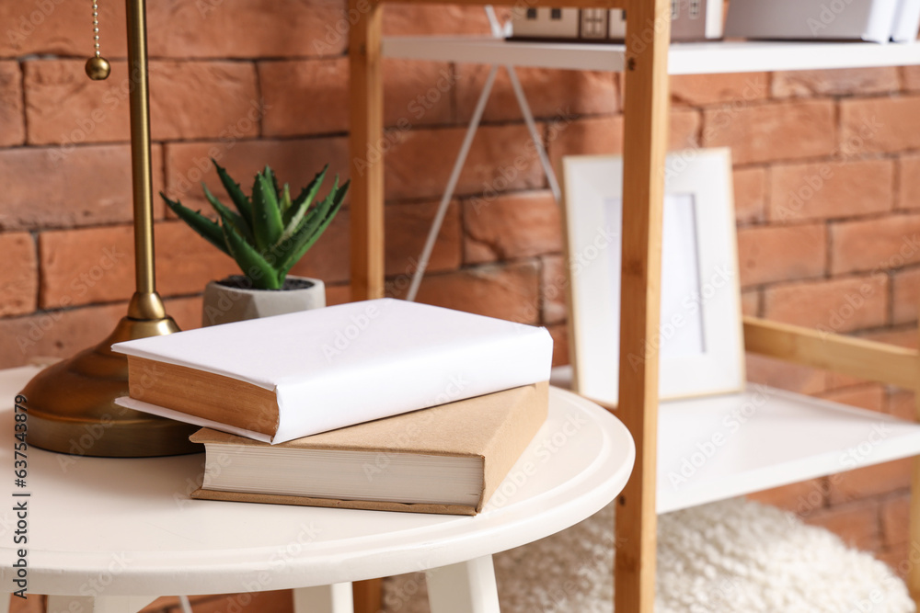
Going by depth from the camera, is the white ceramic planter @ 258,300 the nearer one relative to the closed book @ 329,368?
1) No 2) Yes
1) No
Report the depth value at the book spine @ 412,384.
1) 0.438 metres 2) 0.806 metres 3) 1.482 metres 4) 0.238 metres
2) 0.806 metres
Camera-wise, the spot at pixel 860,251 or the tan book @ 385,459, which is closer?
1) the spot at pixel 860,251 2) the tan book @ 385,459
2) the tan book @ 385,459
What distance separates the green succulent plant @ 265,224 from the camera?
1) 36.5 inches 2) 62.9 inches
1) 36.5 inches
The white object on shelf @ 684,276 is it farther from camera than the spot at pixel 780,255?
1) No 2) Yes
1) No
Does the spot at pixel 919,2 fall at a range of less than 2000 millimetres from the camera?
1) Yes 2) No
1) Yes
